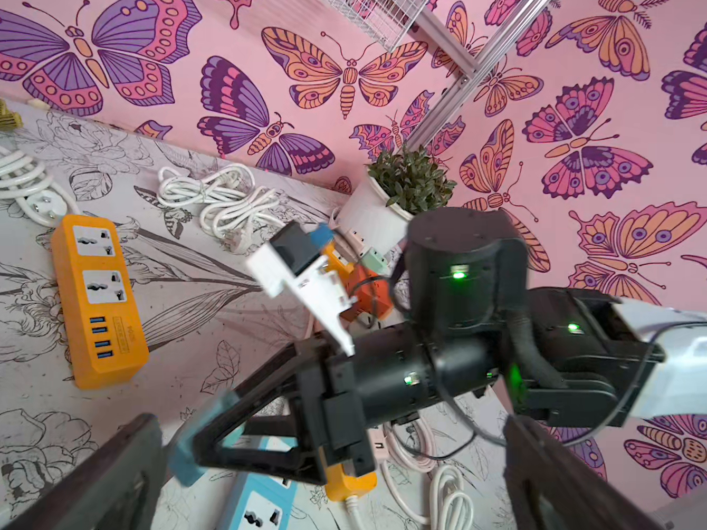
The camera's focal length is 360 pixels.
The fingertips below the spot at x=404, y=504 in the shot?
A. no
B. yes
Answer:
A. no
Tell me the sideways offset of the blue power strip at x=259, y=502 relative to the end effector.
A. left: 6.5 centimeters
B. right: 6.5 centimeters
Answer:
A. left: 6.5 centimeters
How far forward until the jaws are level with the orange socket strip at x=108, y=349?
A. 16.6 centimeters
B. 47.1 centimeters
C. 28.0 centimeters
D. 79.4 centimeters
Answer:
A. 16.6 centimeters
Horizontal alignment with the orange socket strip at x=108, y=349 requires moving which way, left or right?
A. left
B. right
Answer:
A. left
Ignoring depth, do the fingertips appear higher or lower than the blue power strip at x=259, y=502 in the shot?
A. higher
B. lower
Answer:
A. higher
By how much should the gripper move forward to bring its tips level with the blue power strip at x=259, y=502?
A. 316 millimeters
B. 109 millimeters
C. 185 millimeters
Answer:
B. 109 millimeters
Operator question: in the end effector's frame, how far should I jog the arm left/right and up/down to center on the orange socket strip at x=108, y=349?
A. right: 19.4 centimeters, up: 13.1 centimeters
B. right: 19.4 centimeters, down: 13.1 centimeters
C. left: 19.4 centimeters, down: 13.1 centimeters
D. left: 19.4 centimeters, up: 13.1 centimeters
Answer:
C. left: 19.4 centimeters, down: 13.1 centimeters
